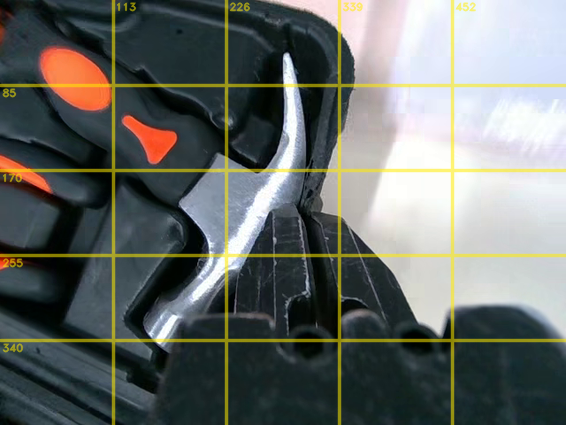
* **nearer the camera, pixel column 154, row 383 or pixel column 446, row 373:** pixel column 446, row 373
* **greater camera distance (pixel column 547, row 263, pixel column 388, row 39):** pixel column 388, row 39
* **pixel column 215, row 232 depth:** 0.113 metres
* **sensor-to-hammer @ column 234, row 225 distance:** 0.112 metres
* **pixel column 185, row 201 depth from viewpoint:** 0.116 metres
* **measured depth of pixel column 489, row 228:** 0.127 metres
